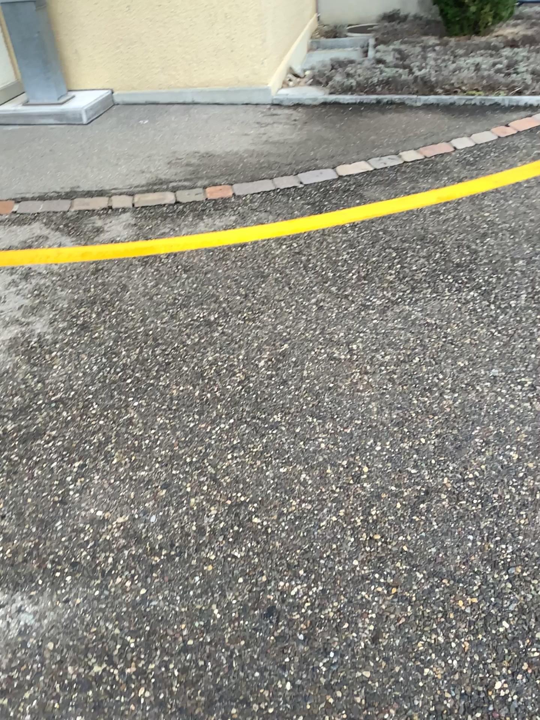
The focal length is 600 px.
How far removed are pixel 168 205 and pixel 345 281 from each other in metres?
1.31

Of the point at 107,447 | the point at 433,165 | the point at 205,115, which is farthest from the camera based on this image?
the point at 205,115

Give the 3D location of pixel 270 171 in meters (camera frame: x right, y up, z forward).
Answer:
(0.01, 1.18, 3.88)

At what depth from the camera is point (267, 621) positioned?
1.49 m

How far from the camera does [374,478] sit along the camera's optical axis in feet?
6.08

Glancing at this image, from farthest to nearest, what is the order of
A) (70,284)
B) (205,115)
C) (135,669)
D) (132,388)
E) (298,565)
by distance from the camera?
(205,115) > (70,284) > (132,388) > (298,565) > (135,669)

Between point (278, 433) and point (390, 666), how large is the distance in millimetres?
817

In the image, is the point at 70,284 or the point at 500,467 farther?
the point at 70,284

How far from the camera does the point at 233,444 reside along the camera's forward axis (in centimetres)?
198

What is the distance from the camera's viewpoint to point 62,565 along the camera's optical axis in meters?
1.64

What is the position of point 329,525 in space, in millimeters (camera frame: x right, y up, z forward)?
(174, -500, 1714)

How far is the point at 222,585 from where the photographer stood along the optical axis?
1574 mm

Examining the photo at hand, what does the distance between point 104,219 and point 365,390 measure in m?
2.00

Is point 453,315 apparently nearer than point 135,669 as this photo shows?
No

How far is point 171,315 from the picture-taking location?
2.60 m

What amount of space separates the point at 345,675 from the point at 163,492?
75cm

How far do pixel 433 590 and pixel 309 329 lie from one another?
1.21m

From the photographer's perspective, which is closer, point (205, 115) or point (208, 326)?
point (208, 326)

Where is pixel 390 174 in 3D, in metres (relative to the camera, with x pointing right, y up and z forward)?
(0.78, 1.13, 3.78)

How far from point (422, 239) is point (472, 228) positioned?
0.31 m

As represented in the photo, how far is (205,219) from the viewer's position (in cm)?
335

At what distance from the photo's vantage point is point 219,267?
9.56 ft

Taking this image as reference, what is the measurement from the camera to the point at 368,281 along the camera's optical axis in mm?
2779
